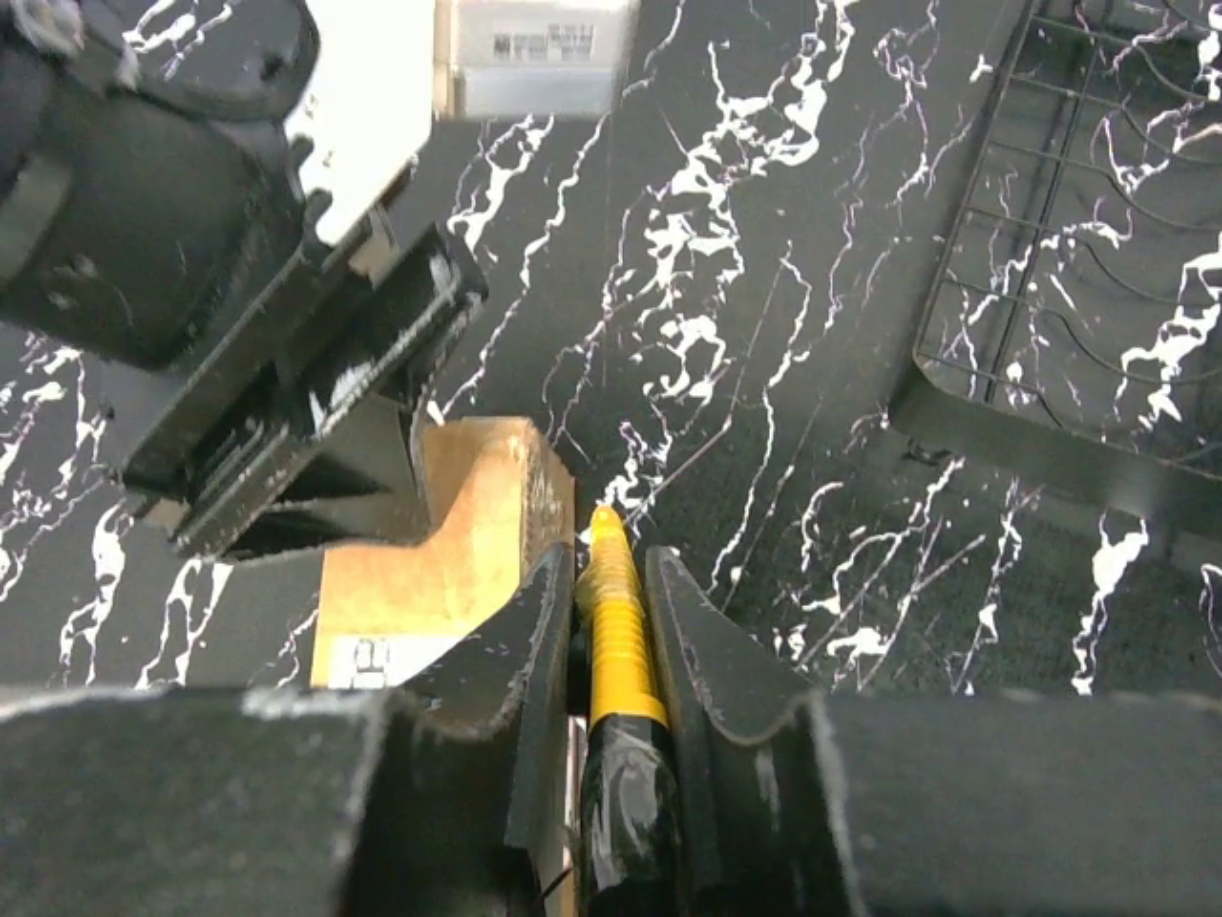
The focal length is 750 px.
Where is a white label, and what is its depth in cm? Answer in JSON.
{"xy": [566, 42], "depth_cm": 14.2}
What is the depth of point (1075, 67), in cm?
35.5
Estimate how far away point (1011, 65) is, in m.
0.360
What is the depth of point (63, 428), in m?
0.378
